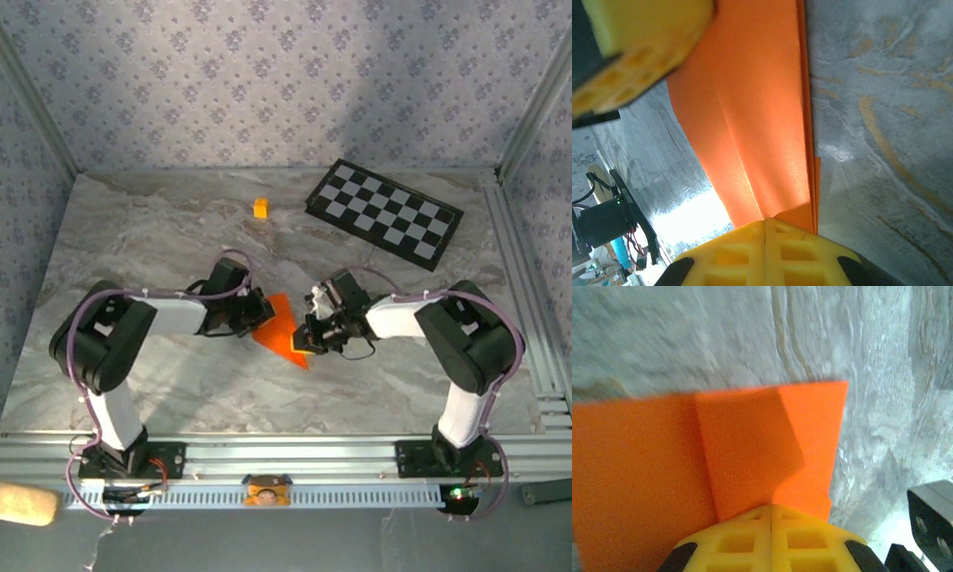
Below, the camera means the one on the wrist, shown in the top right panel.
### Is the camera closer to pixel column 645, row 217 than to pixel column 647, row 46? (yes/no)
No

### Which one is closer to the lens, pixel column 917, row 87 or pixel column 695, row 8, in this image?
pixel column 917, row 87

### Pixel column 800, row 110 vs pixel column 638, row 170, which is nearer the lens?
pixel column 800, row 110

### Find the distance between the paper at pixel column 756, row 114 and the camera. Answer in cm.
7.8

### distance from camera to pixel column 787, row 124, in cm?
6.9

